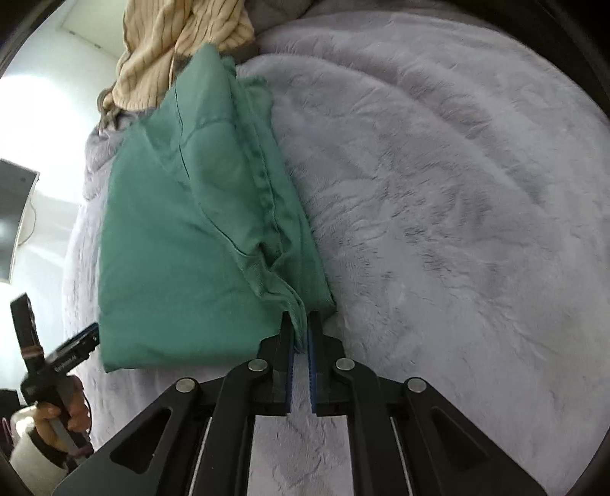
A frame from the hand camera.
the green garment at (183, 237) compared to the blanket at (457, 190), nearer	blanket
pixel (286, 405) camera distance (cm)	6.5
less depth (pixel (154, 94) vs pixel (206, 371))	pixel (206, 371)
pixel (472, 246) z-depth (cm)	10.0
